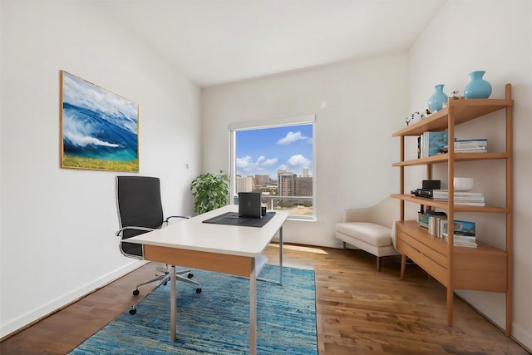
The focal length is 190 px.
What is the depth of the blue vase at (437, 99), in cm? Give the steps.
Endpoints: (444, 84), (431, 111)
Real span ≈ 28.4 cm
Span in pixels = sqrt((444 - 431)^2 + (111 - 84)^2) = 30 px
Distance from the camera = focal length * real span / span in pixels = 190 * 28.4 / 30 = 179.9 cm
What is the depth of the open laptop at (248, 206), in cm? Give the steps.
Endpoints: (249, 192), (249, 217)
Real span ≈ 24.2 cm
Span in pixels = 217 - 192 = 25 px
Distance from the camera = focal length * real span / span in pixels = 190 * 24.2 / 25 = 183.9 cm
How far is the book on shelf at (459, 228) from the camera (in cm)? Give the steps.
Endpoints: (442, 228), (476, 228)
Real span ≈ 27.4 cm
Span in pixels = 476 - 442 = 34 px
Distance from the camera = focal length * real span / span in pixels = 190 * 27.4 / 34 = 153.1 cm
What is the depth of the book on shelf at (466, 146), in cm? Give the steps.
Endpoints: (439, 147), (487, 147)
Real span ≈ 37.4 cm
Span in pixels = 487 - 439 = 48 px
Distance from the camera = focal length * real span / span in pixels = 190 * 37.4 / 48 = 148.0 cm
